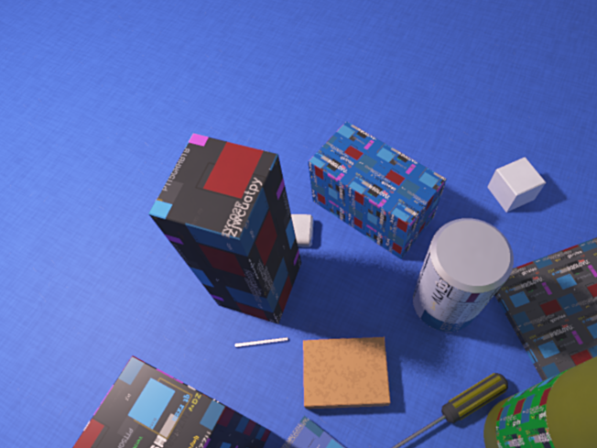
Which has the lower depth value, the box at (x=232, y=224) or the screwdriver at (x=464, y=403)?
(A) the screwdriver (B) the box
(B) the box
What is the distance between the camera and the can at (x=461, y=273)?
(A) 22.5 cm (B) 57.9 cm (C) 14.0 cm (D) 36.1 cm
(D) 36.1 cm
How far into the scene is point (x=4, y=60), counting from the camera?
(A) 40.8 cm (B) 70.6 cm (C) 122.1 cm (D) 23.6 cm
(B) 70.6 cm
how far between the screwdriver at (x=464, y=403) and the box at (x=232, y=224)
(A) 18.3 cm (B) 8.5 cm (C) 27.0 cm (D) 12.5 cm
(C) 27.0 cm
